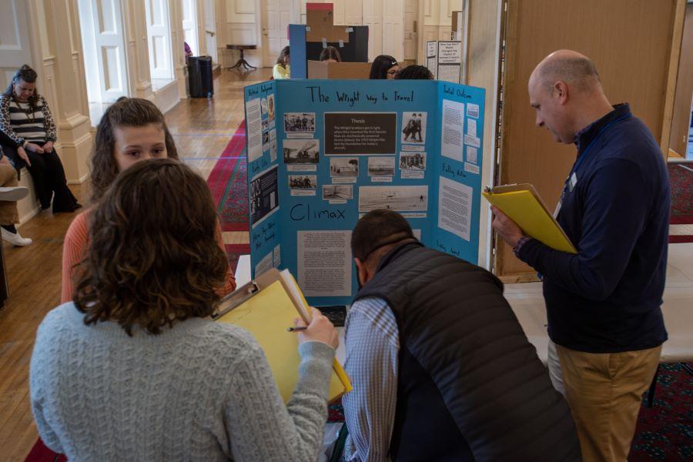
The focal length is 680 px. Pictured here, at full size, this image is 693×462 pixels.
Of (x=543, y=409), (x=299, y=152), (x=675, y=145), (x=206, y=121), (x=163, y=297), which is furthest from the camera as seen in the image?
(x=206, y=121)

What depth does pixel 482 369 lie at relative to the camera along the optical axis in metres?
1.68

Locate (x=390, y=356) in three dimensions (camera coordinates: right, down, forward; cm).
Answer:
(11, 32, 175)

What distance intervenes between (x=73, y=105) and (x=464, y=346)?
6985 mm

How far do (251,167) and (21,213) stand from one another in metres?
4.28

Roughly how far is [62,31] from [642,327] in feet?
22.2

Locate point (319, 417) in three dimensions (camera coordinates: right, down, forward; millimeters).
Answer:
(-53, 374, 1356)

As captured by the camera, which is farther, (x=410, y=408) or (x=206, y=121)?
(x=206, y=121)

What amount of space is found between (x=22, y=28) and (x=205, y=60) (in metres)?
8.12

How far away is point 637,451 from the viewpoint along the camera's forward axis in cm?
300

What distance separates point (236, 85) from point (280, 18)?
3.97m

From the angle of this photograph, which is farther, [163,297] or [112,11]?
[112,11]

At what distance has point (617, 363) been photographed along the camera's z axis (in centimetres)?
219

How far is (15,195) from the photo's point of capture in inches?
185

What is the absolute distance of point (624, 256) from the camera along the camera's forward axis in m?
2.01

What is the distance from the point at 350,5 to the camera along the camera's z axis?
17969 millimetres

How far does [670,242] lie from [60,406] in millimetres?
5218

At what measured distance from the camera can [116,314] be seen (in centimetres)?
115

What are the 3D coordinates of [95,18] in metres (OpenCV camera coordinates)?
(-3.61, -3.06, 9.73)

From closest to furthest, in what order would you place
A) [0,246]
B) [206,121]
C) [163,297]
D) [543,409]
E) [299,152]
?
[163,297] < [543,409] < [299,152] < [0,246] < [206,121]

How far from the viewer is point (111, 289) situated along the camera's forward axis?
1.15 meters

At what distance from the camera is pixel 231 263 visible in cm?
517

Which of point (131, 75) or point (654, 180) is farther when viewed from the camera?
point (131, 75)
